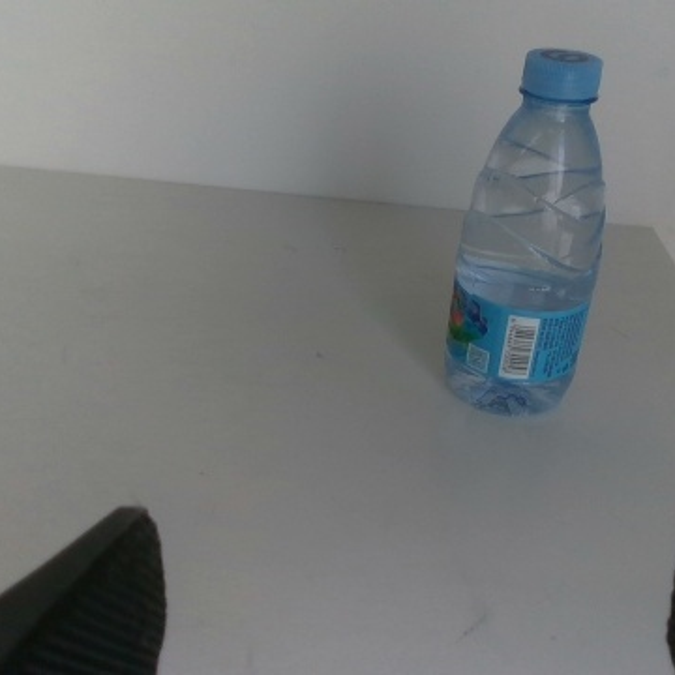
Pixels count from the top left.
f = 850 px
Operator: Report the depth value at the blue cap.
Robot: about 34.5 cm
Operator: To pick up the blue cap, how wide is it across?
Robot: about 3.1 cm
